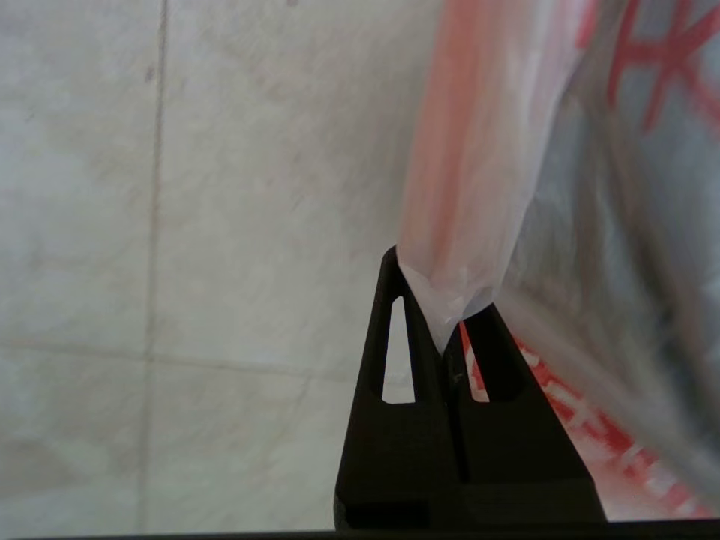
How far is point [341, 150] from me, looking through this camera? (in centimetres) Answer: That's 32.9 centimetres.
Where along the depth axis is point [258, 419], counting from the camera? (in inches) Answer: Depth: 14.7 inches.
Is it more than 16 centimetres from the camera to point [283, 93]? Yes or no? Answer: yes
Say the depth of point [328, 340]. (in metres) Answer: About 0.361 metres.
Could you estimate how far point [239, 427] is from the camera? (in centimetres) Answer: It's about 37.4 centimetres away.
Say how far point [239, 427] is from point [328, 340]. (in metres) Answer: Somewhere around 0.097 metres.
